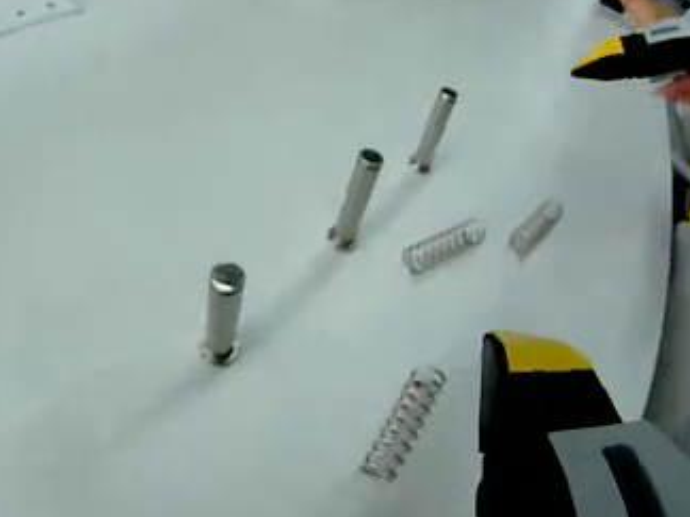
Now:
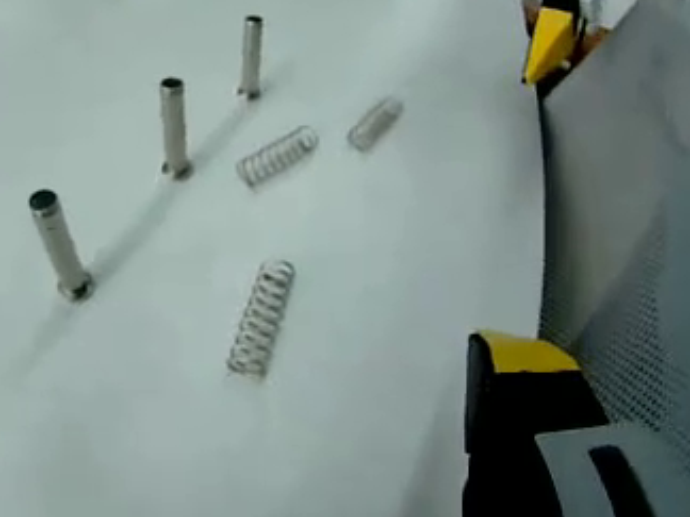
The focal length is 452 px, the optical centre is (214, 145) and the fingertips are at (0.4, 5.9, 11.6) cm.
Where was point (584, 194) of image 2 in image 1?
out of view
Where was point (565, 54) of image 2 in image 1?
out of view
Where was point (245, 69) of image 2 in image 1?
[425, 140]
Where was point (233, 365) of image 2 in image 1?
[367, 470]
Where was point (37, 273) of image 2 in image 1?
[175, 318]
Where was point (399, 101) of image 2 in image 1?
[559, 206]
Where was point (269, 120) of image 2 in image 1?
[435, 200]
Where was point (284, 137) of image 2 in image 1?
[453, 227]
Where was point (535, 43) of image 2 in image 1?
out of view
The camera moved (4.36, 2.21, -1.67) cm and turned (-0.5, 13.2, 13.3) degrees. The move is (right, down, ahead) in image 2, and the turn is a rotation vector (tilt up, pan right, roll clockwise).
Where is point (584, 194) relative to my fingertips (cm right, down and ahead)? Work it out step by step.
In image 1: out of view, so can't triangulate
Estimated depth ≈ 21.9 cm
Right of the camera ≈ 24.0 cm
Down from the camera ≈ 3.2 cm
From the fingertips = (right, down, depth) - fingertips = (24.0, 3.2, 21.9) - (0.4, 5.9, 11.6) = (23.6, -2.7, 10.3) cm
Would closing now pinch that exact spot? no
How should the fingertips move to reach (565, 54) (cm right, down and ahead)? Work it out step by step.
In image 1: out of view, so can't triangulate
Estimated depth ≈ 19.4 cm
Right of the camera ≈ 19.8 cm
Down from the camera ≈ -5.2 cm
From the fingertips = (right, down, depth) - fingertips = (19.8, -5.2, 19.4) - (0.4, 5.9, 11.6) = (19.4, -11.1, 7.8) cm
Would closing now pinch that exact spot? no
